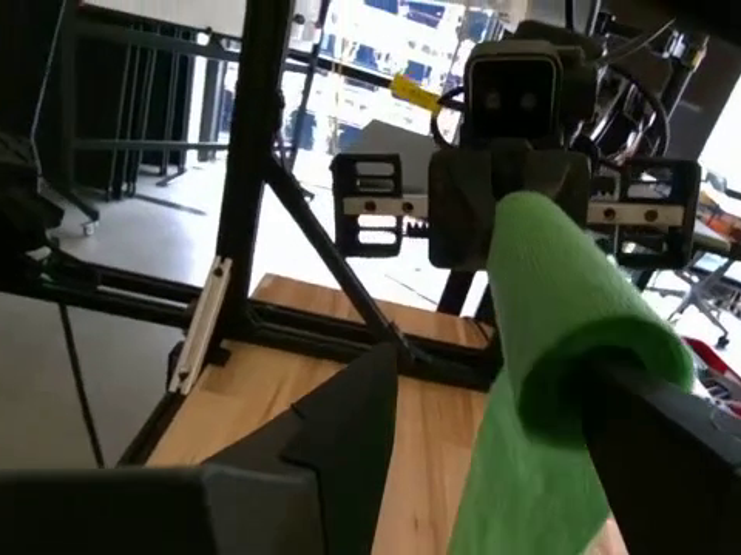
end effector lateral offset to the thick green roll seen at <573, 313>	1.5 cm to the right.
